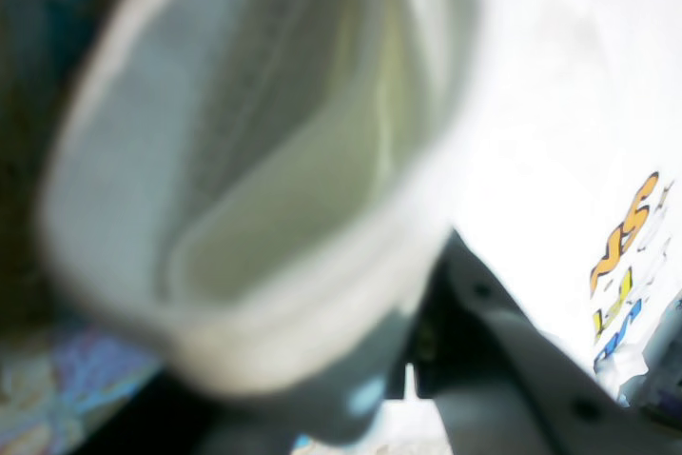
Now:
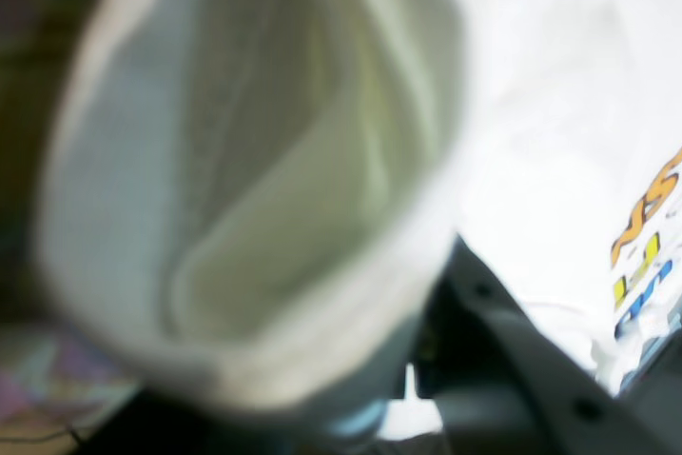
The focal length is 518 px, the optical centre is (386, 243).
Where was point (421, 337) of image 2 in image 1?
on the gripper
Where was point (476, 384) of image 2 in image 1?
on the gripper
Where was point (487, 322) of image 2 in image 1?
on the gripper
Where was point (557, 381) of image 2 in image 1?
on the gripper
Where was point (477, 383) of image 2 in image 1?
on the gripper
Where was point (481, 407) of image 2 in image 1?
on the gripper
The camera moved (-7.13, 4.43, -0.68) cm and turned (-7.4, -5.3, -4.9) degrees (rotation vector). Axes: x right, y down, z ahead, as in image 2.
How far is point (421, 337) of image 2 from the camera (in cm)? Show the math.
Same point in image 1: it moves with the camera, so can't triangulate
Depth ≈ 9.8 cm
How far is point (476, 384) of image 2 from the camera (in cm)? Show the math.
Same point in image 1: it moves with the camera, so can't triangulate
Depth ≈ 8.2 cm
